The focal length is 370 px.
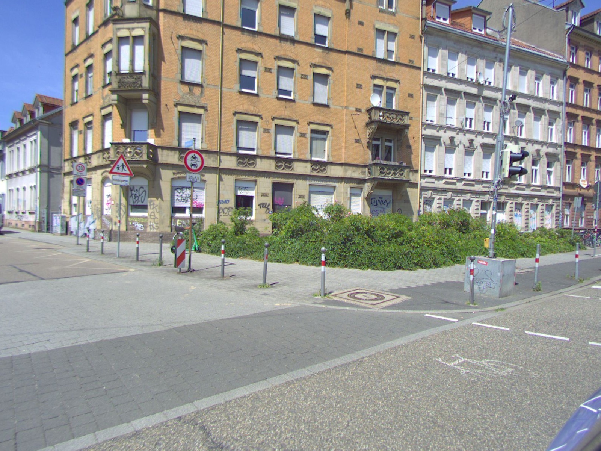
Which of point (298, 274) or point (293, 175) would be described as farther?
point (293, 175)

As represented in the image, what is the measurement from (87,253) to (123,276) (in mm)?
6458

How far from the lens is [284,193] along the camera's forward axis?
22253mm

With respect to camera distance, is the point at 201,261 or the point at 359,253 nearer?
the point at 359,253

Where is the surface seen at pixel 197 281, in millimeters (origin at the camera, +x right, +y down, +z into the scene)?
(-2344, 1225, 8480)

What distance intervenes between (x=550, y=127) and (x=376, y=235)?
27.3 meters

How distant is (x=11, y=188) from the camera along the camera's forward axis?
3425cm

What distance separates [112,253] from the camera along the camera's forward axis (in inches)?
556

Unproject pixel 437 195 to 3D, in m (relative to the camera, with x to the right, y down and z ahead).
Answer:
(9.67, -2.05, 26.63)

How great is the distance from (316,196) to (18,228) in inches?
1065

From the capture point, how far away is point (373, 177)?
23402 millimetres

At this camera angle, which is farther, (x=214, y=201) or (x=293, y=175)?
(x=293, y=175)

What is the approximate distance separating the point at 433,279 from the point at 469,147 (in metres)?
21.4

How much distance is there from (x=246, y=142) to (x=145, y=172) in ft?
18.7

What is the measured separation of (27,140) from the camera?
30.2m

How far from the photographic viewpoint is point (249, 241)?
1437 cm

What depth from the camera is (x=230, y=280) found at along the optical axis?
854 centimetres

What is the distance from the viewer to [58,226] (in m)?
23.9

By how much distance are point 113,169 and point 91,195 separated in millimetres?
10598

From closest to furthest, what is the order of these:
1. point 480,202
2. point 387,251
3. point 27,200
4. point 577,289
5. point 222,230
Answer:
point 577,289 → point 387,251 → point 222,230 → point 480,202 → point 27,200

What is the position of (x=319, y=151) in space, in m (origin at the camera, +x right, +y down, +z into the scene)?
(1.19, -4.42, 23.20)

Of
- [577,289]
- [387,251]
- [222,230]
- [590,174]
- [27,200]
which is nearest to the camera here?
[577,289]

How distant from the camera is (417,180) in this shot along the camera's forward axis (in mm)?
25624
